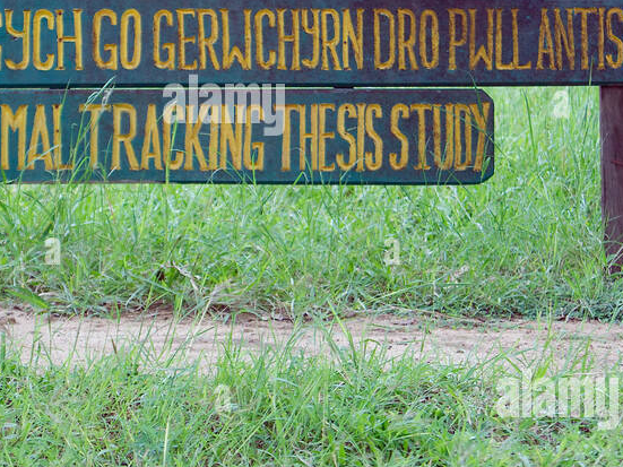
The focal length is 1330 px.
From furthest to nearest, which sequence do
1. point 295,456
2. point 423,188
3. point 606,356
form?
point 423,188
point 606,356
point 295,456

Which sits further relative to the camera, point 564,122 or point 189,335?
point 564,122

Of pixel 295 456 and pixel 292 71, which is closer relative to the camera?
pixel 295 456

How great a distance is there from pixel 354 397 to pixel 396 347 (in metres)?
0.56

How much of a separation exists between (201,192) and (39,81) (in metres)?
0.91

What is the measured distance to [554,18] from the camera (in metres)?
4.78

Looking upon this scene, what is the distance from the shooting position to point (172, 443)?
3516 mm

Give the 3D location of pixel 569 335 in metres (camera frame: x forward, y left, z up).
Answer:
(4.39, -0.83, -0.33)

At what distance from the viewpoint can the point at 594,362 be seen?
4075 mm

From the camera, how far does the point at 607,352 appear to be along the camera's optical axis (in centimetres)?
426

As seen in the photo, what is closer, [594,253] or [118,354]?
[118,354]

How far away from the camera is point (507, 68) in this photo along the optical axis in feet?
15.8

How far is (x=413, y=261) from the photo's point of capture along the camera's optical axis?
4868 millimetres

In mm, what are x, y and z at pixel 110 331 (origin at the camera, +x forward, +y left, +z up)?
(4351, 659, -322)

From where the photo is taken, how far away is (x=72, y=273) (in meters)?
4.67

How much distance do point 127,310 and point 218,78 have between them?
894mm

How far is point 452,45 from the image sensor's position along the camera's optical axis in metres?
4.78

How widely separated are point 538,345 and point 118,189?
5.85ft

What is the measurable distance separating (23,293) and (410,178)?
56.6 inches

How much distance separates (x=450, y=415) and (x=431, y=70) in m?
1.52

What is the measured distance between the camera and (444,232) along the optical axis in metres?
5.08

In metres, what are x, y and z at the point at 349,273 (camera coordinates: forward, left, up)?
(4.79, -0.14, -0.14)

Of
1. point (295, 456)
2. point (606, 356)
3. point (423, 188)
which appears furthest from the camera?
point (423, 188)
